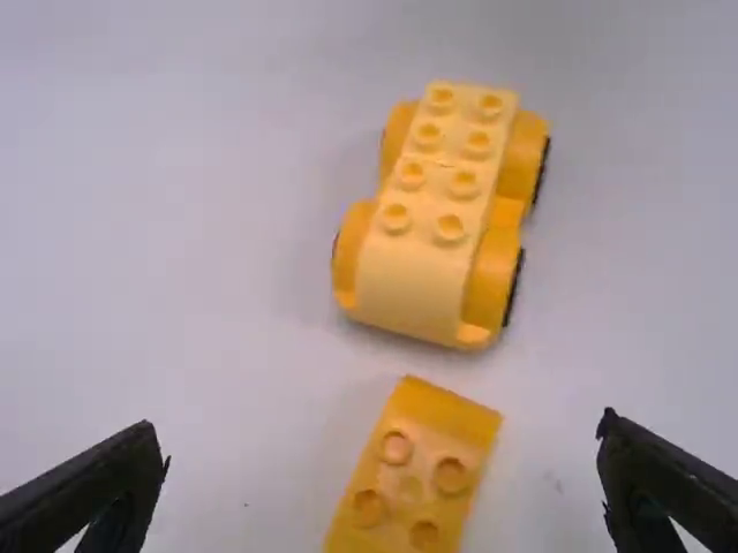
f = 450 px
Q: Find the real distance, not the image one, between the studded block at pixel (x=412, y=477) and the surface at (x=284, y=516).
A: ~4.7 cm
Q: Is the studded block at pixel (x=412, y=477) less than 6 cm out from the lens? Answer yes or no.
A: No
Q: What's the distance from my viewpoint to the surface at (x=705, y=404)?
A: ~13.7 cm
Q: Say the depth of the surface at (x=498, y=463).
A: ~13.7 cm
Q: What's the camera-distance offset of the surface at (x=324, y=159) beyond the surface at (x=284, y=516)?
A: ~6.3 cm
Q: Can you tell how far the surface at (x=579, y=92) is from the camera?
A: ~19.9 cm
Q: Is the distance from the camera to the surface at (x=694, y=17) greater than the distance to the surface at (x=226, y=39)? Answer yes or no.
A: No
